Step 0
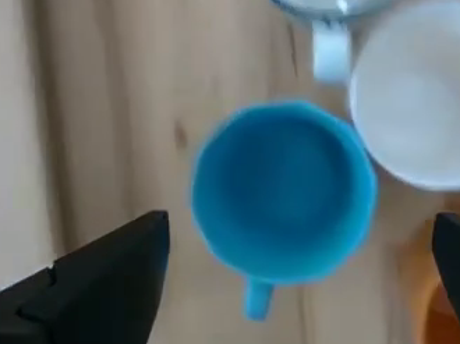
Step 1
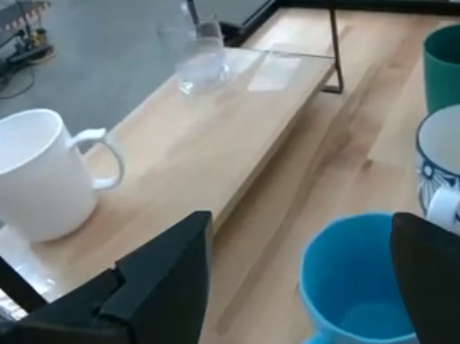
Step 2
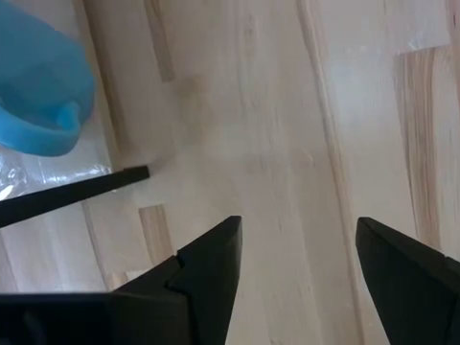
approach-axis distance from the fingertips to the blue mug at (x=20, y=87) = 54 mm
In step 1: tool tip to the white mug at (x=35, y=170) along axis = 220 mm
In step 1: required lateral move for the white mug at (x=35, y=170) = Left
